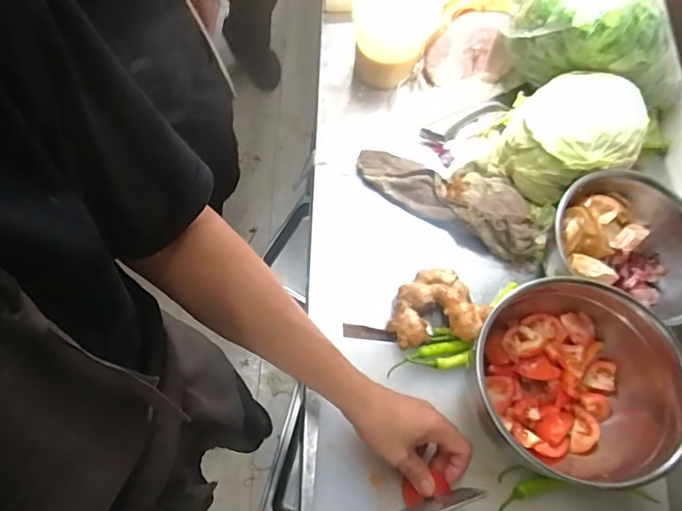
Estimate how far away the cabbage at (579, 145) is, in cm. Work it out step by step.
Endpoints: (497, 168), (643, 98)
Physical size ≈ 21.0 cm
Apparent size = √((643 - 497)² + (168 - 98)²) = 162 px
Focal length ≈ 490 px
Depth = focal length × physical size / apparent size = 490 × 21.0 / 162 = 63.5 cm
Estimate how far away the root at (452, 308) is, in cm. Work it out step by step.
Endpoints: (392, 308), (490, 308)
Physical size ≈ 12.7 cm
Apparent size = 490 - 392 = 98 px
Depth = focal length × physical size / apparent size = 490 × 12.7 / 98 = 63.5 cm
